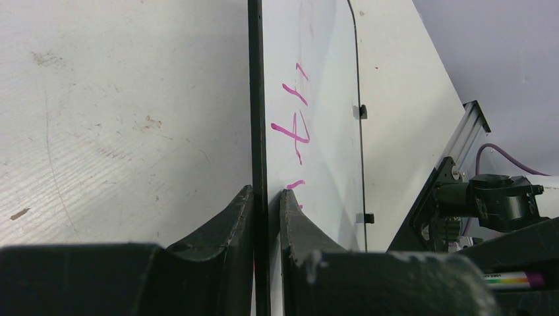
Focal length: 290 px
Given 20 cm, is point (262, 289) nearer the camera than that? (yes/no)
Answer: yes
For this photo, is point (329, 35) or point (532, 259) closer to the camera?
Answer: point (532, 259)
what is distance of point (182, 180) to the camera
Answer: 29 cm
Point (329, 35) and point (532, 259): distance?
Answer: 23 cm
If I'm looking through this camera, how far away is point (342, 154)?
Answer: 29 cm
Would you say point (139, 206) sits under 11 cm away from the camera? (yes/no)
Answer: no
Work out how far point (175, 90) is from the camera's viewpoint.
Answer: 29 cm
